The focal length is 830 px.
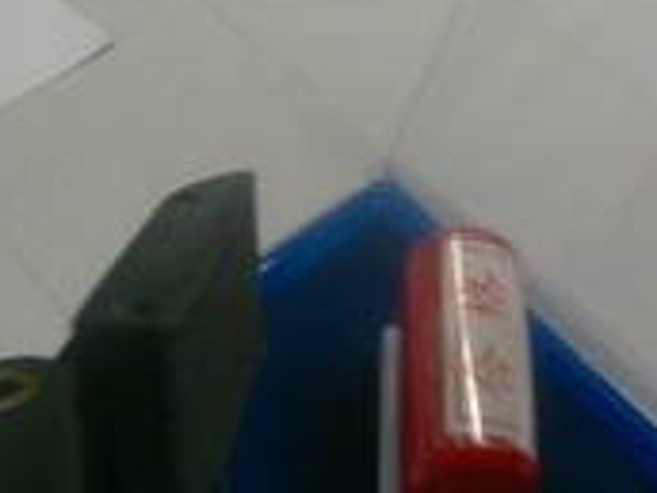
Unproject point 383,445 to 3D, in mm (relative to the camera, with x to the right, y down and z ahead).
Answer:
(11, 36, 156)

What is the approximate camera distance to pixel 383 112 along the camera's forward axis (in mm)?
237

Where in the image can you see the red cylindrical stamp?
[467,376]

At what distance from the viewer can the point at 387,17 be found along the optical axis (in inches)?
10.17

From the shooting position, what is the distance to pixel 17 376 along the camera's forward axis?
74 mm

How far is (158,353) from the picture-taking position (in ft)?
0.24

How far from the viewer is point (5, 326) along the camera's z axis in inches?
7.94

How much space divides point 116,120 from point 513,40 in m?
0.12

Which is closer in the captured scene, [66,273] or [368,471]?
[368,471]

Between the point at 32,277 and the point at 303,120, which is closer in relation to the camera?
the point at 32,277

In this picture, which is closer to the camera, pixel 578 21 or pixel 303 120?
pixel 303 120

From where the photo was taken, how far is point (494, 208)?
0.719 ft

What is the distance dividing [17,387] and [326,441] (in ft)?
0.35

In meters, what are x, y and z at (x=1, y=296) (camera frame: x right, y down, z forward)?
(-0.077, 0.011, 0.206)

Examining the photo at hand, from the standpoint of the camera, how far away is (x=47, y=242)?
0.21m

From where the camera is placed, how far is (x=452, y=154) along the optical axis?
0.23 meters

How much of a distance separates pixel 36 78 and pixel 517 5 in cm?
14.9

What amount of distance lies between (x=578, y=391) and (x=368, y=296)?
0.164 feet
